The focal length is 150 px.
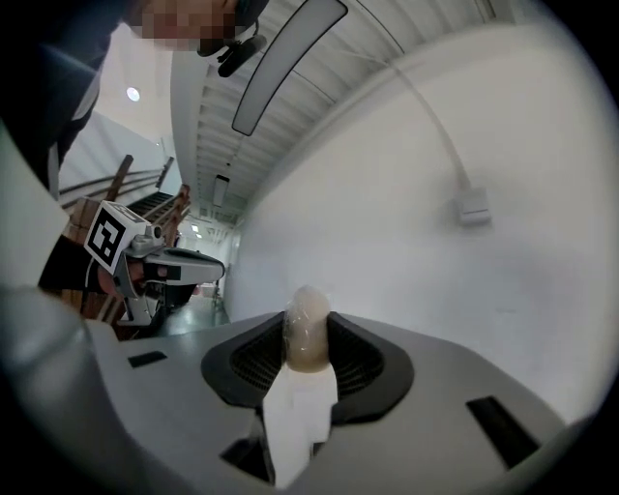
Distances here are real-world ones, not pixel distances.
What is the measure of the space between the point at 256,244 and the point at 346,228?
4.350ft

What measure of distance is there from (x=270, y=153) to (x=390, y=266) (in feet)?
6.298

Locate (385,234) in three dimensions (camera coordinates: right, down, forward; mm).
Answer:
(261, -33, 483)

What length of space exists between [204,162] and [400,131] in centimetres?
254.1

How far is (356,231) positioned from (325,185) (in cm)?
39.6

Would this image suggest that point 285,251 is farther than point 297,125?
No

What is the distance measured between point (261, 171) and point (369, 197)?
201.7 cm

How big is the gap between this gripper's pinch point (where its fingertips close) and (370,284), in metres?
0.447

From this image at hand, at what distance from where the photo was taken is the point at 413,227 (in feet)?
1.331

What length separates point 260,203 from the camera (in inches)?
77.89

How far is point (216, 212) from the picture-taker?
136.07 inches

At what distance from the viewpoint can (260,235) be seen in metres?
1.621

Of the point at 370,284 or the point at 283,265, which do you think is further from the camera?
the point at 283,265

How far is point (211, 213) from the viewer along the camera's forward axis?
351.1cm

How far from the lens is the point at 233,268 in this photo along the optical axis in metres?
2.679

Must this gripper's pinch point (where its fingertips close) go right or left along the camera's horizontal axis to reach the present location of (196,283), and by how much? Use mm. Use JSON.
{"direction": "left", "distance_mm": 149}

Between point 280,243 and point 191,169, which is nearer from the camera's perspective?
point 280,243

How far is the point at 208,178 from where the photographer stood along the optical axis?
2.193 meters

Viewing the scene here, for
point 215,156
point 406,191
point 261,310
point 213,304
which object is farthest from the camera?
point 213,304

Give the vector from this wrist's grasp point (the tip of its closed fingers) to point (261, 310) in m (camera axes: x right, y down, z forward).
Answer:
(-0.436, 0.547, 1.100)

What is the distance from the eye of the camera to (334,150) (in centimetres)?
83.3

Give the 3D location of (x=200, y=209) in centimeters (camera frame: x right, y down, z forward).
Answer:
(-297.7, -93.1, 334.9)

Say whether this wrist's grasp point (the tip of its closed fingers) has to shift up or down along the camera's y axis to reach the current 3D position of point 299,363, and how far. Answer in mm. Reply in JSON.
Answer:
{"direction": "down", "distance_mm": 38}

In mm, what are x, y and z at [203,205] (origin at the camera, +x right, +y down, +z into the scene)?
(-2809, -1003, 3260)

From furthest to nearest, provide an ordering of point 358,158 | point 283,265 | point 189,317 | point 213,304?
point 213,304 → point 189,317 → point 283,265 → point 358,158

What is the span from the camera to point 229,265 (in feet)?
10.428

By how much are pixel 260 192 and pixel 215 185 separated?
71.6cm
